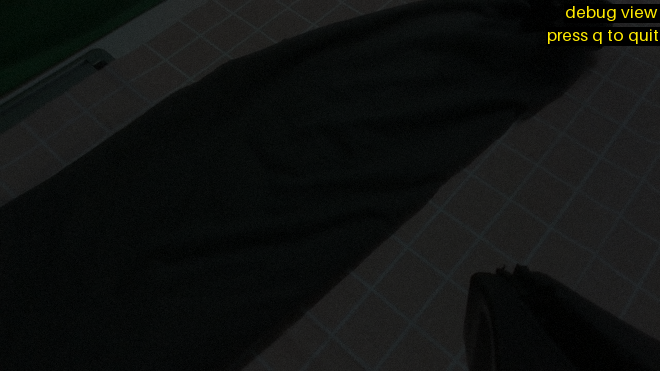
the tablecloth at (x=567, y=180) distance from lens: 17 inches
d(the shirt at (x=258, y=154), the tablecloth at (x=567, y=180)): 11 inches
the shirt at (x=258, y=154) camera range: 16 inches
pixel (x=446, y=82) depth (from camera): 18 inches
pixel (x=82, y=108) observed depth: 18 inches
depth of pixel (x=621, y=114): 18 inches
